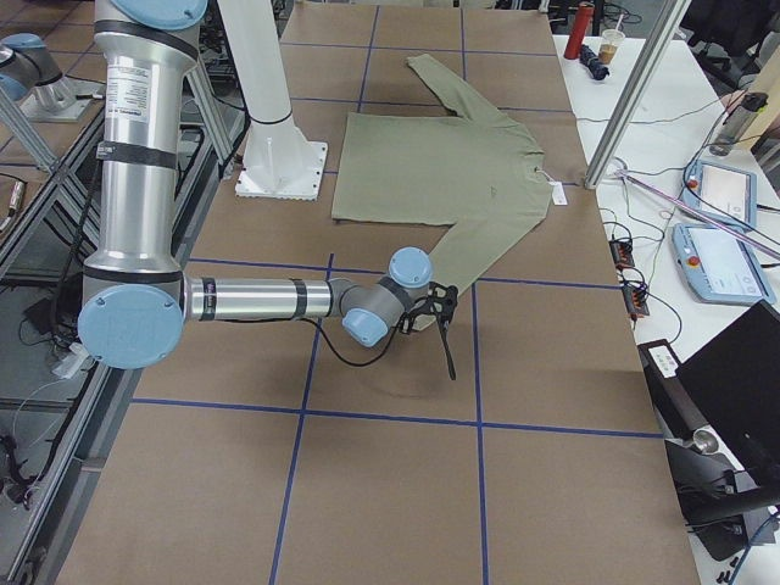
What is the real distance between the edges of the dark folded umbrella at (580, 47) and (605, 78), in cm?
22.8
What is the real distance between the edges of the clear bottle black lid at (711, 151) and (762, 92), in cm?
22.7
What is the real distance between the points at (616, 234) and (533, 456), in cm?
83.5
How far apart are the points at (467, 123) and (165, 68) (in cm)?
124.8
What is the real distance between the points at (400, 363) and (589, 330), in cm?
49.2
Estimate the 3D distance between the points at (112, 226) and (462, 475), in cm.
78.8
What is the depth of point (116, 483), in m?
0.935
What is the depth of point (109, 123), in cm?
55.4
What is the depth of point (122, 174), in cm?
55.5
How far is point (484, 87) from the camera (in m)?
1.781
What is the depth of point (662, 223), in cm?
149.8
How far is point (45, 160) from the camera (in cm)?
149.6
